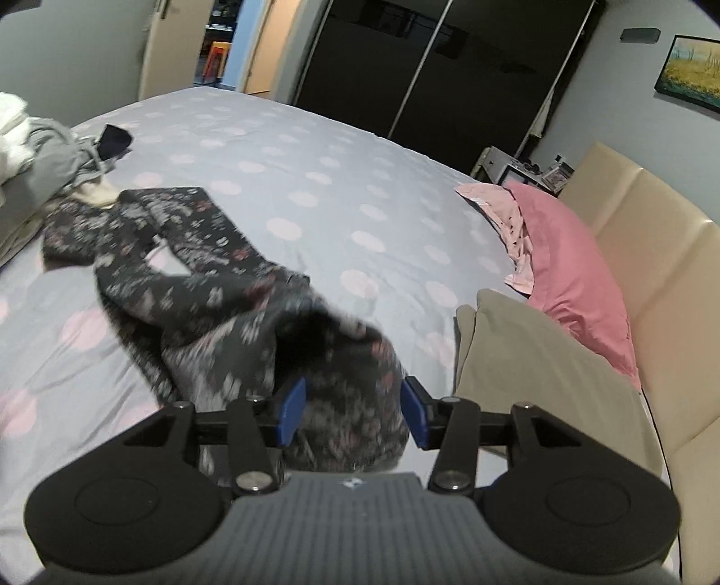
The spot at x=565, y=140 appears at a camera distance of 173.5 cm.
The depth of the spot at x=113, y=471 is 4.7 cm.
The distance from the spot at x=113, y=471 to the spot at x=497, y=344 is 52.8 cm.
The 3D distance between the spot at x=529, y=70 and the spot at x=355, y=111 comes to 140.6 cm.
